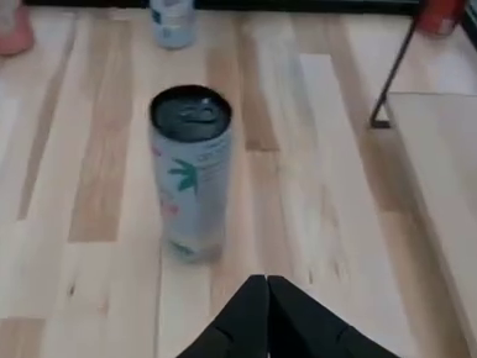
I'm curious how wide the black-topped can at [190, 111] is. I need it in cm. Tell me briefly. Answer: Around 5.1 cm across.
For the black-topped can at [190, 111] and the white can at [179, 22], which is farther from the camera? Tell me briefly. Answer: I think the white can.
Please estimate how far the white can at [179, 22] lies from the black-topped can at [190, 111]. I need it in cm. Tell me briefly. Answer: ~32.2 cm
